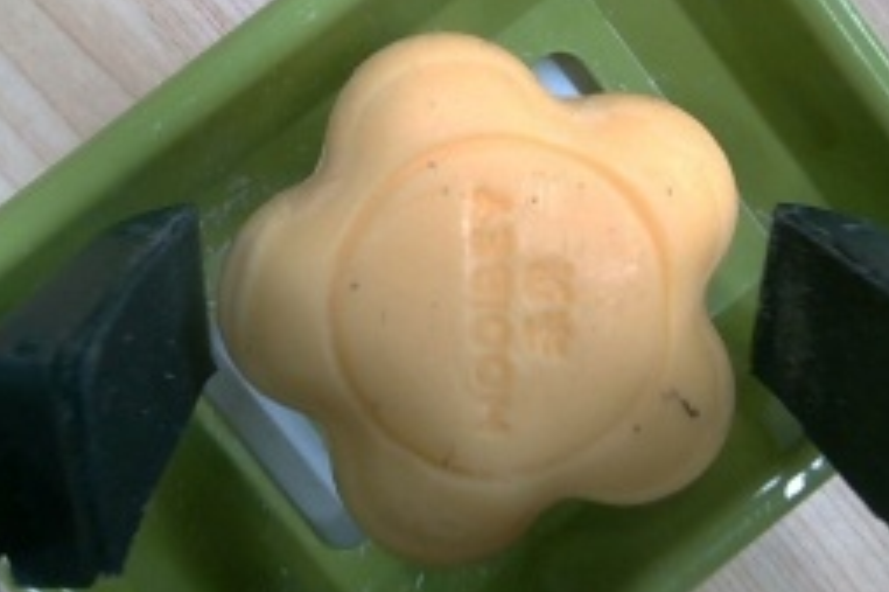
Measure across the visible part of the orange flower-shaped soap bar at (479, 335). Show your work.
Real size ≈ 5.5 cm
Opposite edges: (406, 556), (558, 100)
Size in the image = √((558 − 406)² + (556 − 100)²) = 481 px
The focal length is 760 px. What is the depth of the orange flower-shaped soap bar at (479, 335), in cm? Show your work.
Depth = focal length × real size / size in the image = 760 × 5.5 / 481 = 8.7 cm
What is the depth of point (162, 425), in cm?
8.0
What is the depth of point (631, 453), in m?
0.088
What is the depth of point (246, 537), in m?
0.115
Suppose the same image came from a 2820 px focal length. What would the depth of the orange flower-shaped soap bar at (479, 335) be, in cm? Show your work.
Depth = focal length × real size / size in the image = 2820 × 5.5 / 481 = 32.2 cm
